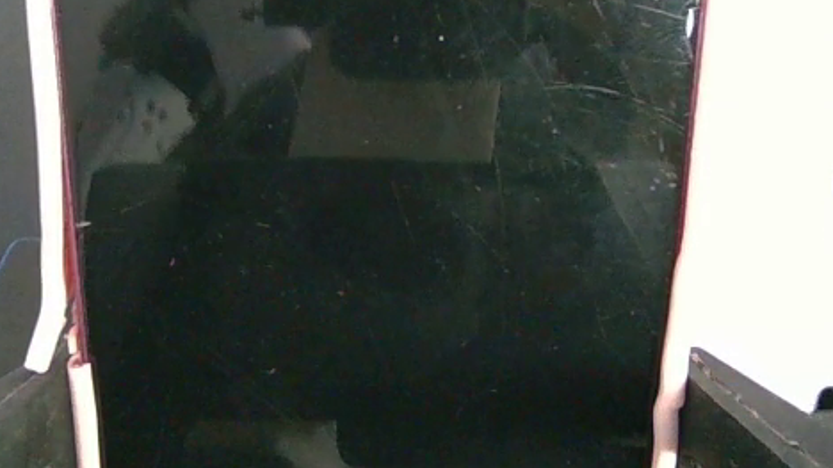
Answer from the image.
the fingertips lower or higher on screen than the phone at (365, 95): lower
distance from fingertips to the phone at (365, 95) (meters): 0.04
